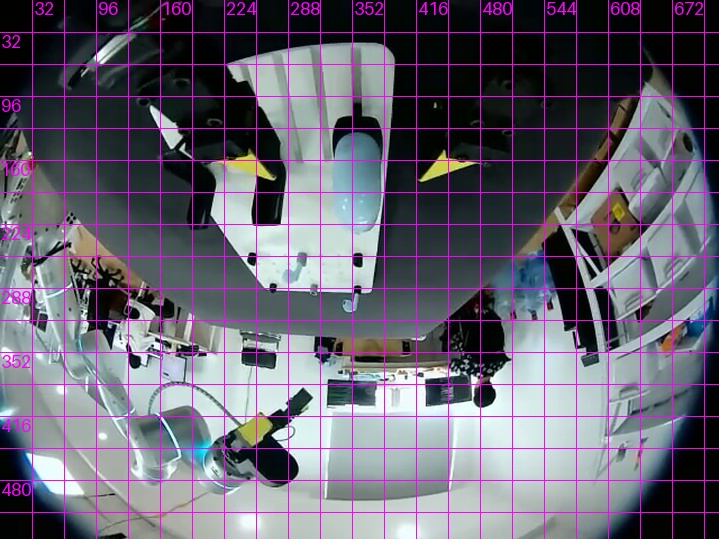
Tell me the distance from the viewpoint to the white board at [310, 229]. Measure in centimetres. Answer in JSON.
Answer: {"result_cm": 21.6}
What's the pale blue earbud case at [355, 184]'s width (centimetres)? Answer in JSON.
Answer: {"result_cm": 2.2}
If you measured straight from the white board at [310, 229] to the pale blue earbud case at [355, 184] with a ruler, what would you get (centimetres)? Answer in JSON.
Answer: {"result_cm": 11.8}
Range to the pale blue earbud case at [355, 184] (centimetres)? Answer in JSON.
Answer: {"result_cm": 10.5}
